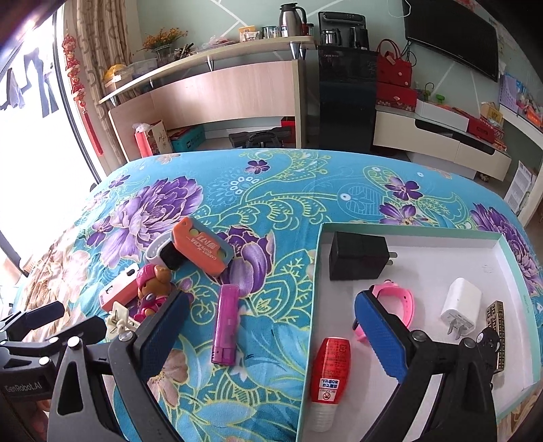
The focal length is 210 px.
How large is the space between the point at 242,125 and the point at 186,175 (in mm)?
1370

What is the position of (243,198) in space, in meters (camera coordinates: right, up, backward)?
(-0.039, 0.052, -0.296)

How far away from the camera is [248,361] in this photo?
0.150m

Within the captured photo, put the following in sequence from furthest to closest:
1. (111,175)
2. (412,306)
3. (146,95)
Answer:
(146,95) → (111,175) → (412,306)

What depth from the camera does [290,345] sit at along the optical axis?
0.158 meters

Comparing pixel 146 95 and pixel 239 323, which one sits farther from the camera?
pixel 146 95

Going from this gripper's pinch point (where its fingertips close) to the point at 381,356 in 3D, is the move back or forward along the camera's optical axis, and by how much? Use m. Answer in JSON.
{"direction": "back", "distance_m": 0.057}

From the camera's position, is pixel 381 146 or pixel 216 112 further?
pixel 216 112

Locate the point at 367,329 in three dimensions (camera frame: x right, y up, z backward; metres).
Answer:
(0.050, -0.050, -0.091)

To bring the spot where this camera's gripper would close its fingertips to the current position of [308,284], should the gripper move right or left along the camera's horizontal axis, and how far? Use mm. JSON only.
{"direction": "right", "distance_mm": 36}

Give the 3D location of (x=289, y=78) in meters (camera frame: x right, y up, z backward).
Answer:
(0.120, 0.971, -1.038)

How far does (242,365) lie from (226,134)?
1.777m

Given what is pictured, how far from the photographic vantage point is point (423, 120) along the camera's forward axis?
875 mm

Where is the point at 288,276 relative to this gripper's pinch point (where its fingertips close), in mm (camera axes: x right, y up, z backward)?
(17, -7, -79)

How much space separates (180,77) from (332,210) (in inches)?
71.98

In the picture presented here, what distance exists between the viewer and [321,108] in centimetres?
100.5

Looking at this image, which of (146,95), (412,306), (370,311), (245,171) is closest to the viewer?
(370,311)

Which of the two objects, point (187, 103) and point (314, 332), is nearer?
point (314, 332)

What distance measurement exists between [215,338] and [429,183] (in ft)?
1.277

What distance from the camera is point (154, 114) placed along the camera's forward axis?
130.4 cm

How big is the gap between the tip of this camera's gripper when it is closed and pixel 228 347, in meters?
0.072

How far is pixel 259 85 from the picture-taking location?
1.107m

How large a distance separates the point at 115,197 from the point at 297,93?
0.797 m

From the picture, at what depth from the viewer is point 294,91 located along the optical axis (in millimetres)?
746

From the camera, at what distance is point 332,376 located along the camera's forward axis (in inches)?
4.64

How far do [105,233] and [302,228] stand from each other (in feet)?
1.080

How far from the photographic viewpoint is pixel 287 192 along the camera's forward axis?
29.4 centimetres
